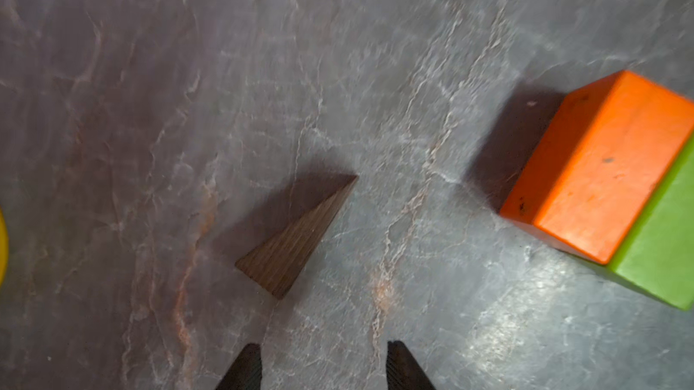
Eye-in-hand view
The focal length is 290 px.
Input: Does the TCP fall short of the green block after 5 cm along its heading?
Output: no
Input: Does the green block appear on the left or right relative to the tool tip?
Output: right
